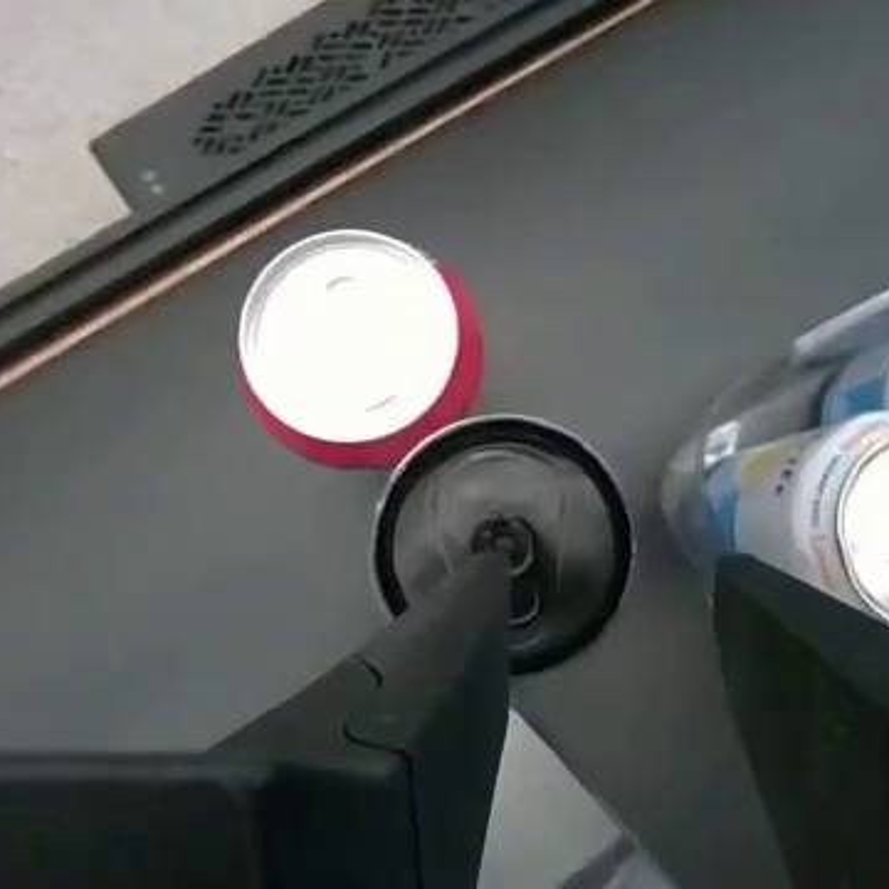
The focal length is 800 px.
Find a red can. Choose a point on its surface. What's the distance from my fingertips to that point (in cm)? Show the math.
Where the fingertips would meet: pixel (624, 591), depth: about 11.0 cm
Red can: pixel (359, 342), depth: about 20.1 cm
Forward = object depth - fingertip depth = 20.1 - 11.0 = 9.1 cm
Right of the fingertips: about -5.8 cm
Down from the fingertips: about -4.7 cm
Distance = sqrt(forward^2 + right^2 + down^2) = sqrt(9.1^2 + (-5.8)^2 + (-4.7)^2) = 11.8 cm
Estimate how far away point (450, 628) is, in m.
0.080
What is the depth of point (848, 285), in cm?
34.5
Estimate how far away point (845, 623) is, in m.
0.082
